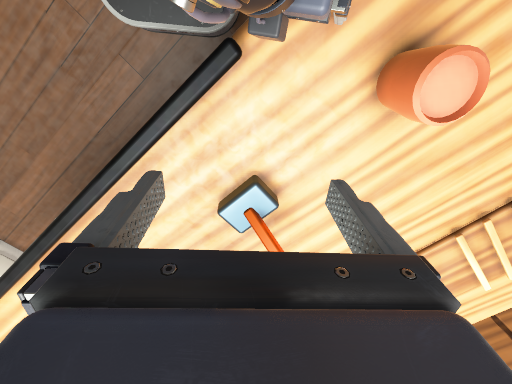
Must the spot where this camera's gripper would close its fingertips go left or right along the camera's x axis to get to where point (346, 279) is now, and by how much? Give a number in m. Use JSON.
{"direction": "right", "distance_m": 0.032}

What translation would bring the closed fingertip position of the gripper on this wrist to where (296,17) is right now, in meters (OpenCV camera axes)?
(0.045, -0.169, 0.074)

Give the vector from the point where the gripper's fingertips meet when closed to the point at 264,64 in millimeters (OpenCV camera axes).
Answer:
(18, -181, 183)

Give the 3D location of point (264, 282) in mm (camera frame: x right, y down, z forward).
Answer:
(2, 25, 67)

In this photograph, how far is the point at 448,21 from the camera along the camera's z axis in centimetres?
33.1

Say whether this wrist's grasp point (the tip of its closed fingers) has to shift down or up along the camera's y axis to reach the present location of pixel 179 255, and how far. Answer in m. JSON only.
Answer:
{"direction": "down", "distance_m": 0.022}

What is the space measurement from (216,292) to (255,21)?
24.9 centimetres

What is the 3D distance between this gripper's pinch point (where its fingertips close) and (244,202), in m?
0.248

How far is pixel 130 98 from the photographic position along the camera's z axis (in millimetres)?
1183

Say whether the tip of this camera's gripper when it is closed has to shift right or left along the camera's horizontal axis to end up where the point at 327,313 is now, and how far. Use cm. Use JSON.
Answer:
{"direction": "right", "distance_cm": 2.3}

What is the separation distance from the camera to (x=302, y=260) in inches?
2.96

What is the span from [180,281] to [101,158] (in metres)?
1.521

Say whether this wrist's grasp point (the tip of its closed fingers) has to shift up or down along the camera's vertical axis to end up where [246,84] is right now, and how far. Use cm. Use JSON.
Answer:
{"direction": "up", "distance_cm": 15.7}

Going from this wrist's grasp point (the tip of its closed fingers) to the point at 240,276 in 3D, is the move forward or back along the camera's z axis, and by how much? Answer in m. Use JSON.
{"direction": "back", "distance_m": 0.096}

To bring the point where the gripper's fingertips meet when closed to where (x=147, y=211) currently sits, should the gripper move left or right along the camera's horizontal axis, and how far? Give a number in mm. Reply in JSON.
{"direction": "left", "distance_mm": 53}

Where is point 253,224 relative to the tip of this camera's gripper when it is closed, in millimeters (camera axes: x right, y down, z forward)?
(1, 58, 247)

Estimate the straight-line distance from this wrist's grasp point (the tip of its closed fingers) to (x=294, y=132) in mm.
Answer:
261

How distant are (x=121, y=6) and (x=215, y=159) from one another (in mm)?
792

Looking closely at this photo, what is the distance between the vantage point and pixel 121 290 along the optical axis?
0.201ft

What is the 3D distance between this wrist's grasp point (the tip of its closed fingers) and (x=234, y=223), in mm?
276
